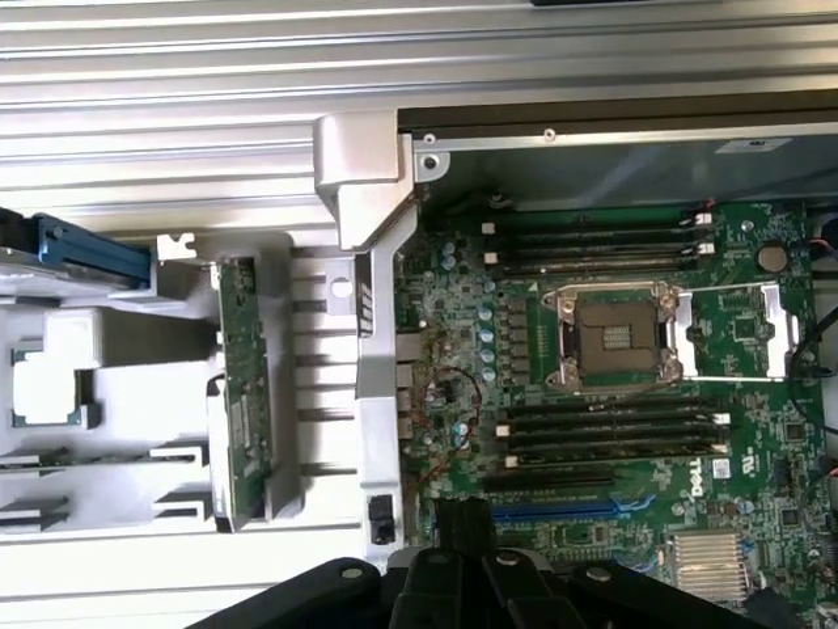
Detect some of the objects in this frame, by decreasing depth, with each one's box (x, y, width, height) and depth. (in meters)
1. green computer motherboard: [395, 203, 440, 416], 0.356 m
2. blue plastic part: [491, 494, 165, 29], 0.349 m
3. silver heat sink: [673, 531, 75, 72], 0.348 m
4. green circuit board card: [217, 258, 55, 264], 0.320 m
5. blue plastic part: [33, 214, 120, 74], 0.257 m

